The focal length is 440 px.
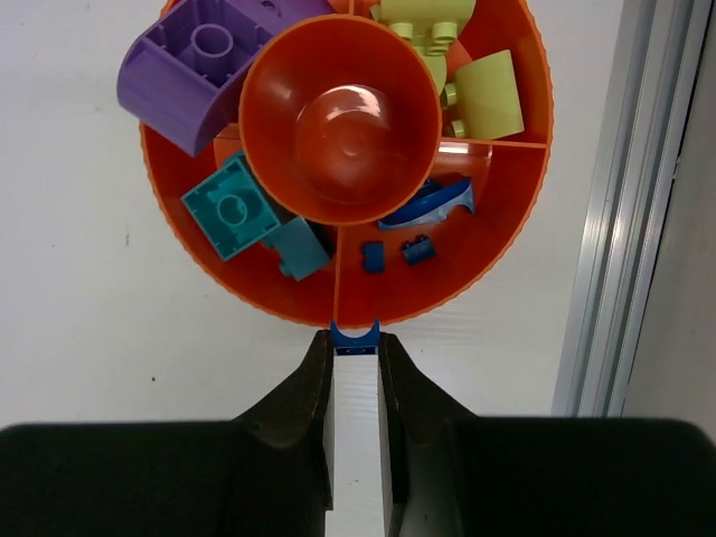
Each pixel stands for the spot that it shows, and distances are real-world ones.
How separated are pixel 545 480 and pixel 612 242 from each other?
11.16 inches

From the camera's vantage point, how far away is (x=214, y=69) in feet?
0.475

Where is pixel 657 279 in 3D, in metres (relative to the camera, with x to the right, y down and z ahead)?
(0.199, 0.004, 0.298)

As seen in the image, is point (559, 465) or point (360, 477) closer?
point (559, 465)

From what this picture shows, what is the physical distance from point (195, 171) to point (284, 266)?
0.058m

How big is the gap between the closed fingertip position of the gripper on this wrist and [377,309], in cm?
3.6

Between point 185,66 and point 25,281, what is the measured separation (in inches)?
8.43

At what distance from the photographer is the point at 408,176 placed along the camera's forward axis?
0.167 m

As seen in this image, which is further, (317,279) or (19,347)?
(19,347)

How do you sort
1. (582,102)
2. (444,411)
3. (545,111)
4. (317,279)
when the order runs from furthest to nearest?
(582,102), (317,279), (545,111), (444,411)

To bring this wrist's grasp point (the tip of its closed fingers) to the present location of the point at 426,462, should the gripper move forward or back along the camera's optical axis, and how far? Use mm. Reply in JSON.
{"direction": "back", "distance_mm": 101}

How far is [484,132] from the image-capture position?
0.179m

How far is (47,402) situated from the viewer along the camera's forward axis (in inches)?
11.29

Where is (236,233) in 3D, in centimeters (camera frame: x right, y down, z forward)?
(-5.5, -1.7, 18.6)

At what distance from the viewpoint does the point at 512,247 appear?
25.9 cm

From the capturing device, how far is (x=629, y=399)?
1.019 ft

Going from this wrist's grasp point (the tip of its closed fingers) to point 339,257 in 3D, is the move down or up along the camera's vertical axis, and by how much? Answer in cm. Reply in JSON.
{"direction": "up", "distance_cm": 2.8}

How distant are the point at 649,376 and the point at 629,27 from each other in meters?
0.219

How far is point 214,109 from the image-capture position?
0.461 feet

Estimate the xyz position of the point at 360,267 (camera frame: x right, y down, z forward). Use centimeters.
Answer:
(-0.3, -0.3, 22.5)

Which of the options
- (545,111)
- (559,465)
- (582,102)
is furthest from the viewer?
(582,102)

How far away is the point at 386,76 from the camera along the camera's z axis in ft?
0.562

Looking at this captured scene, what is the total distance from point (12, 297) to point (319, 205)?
0.760 ft

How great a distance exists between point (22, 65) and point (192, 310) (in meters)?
0.163

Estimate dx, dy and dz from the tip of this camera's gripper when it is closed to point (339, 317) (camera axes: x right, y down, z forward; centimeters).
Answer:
(-0.8, -0.4, 2.6)

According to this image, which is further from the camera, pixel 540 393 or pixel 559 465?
pixel 540 393

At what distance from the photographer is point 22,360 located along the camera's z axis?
11.04 inches
